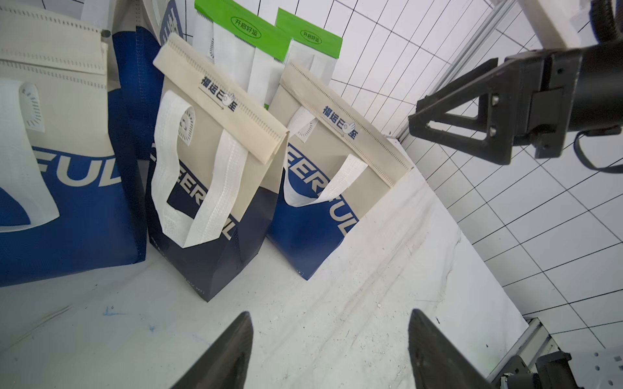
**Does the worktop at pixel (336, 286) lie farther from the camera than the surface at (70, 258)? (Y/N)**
Y

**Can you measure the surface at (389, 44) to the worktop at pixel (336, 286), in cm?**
62.3

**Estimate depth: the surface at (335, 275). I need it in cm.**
42.1

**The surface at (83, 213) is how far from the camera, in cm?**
19.4

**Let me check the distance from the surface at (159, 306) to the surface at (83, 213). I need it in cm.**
14.6

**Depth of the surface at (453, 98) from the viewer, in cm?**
18.9

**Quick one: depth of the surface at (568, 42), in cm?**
14.7

